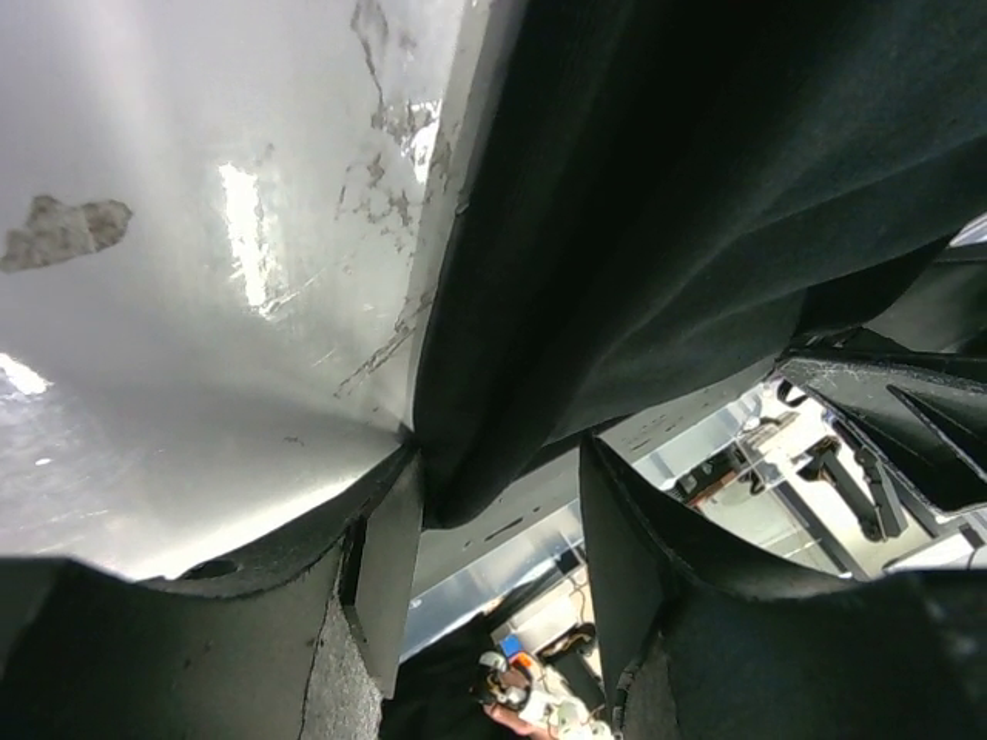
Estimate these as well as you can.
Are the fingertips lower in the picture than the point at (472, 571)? no
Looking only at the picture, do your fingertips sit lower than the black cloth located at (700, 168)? yes
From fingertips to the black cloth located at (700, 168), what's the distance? 0.090 meters
